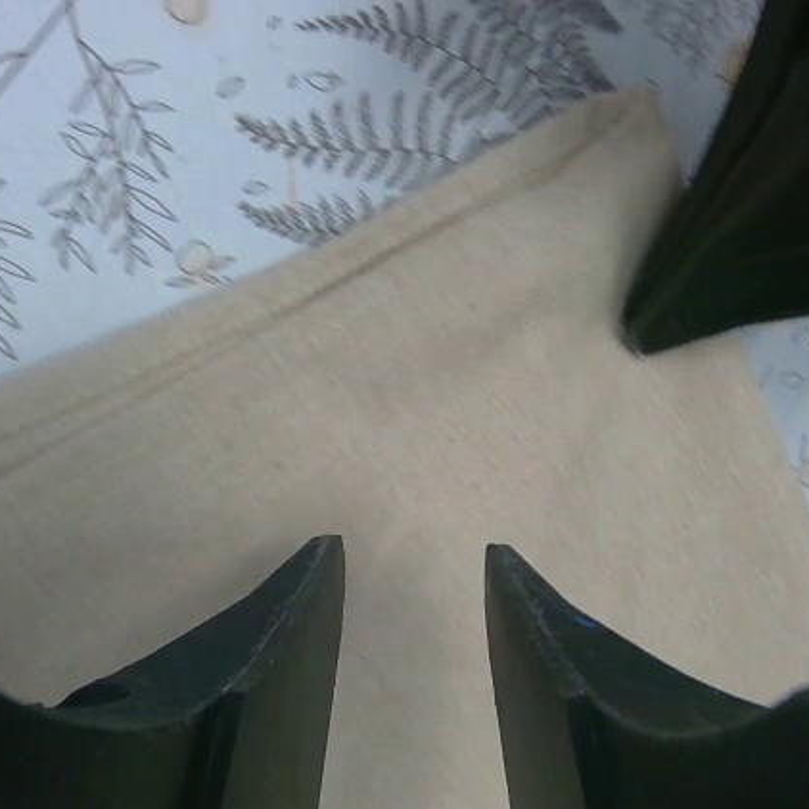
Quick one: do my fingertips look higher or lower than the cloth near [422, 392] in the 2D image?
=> Lower.
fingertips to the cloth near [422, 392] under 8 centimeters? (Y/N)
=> Y.
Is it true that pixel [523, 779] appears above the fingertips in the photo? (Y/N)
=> N.
